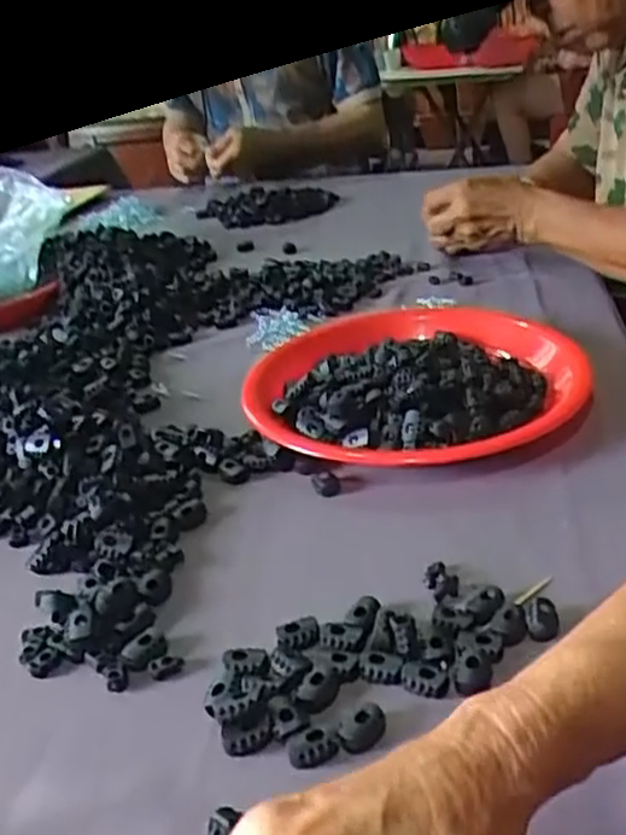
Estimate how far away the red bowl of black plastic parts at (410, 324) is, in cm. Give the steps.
Endpoints: (240, 395), (593, 378)
True span ≈ 27.6 cm
Span in pixels = √((593 - 240)² + (395 - 378)²) = 353 px
Focal length ≈ 820 px
Distance from the camera = focal length · true span / span in pixels = 820 · 27.6 / 353 = 64.1 cm
